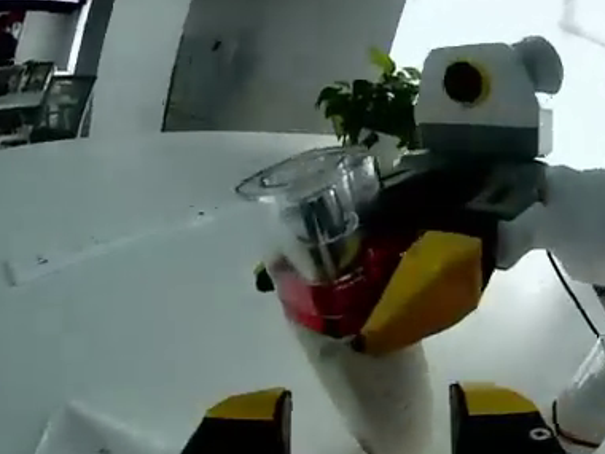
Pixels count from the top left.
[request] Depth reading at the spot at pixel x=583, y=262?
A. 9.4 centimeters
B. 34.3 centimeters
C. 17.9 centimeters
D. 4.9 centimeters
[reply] C. 17.9 centimeters
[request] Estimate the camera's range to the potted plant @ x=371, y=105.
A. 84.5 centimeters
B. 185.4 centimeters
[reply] A. 84.5 centimeters
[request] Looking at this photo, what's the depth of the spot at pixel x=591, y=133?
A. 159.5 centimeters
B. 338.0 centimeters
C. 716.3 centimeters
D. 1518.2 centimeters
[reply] A. 159.5 centimeters
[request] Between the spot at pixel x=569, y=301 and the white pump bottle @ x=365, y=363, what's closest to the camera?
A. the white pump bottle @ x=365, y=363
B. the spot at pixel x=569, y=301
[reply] A. the white pump bottle @ x=365, y=363
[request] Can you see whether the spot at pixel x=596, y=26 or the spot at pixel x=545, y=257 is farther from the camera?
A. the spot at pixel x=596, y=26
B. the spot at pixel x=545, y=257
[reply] A. the spot at pixel x=596, y=26
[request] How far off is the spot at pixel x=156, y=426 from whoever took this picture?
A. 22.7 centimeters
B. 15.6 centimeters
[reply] B. 15.6 centimeters
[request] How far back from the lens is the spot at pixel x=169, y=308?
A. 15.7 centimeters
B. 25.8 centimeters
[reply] B. 25.8 centimeters
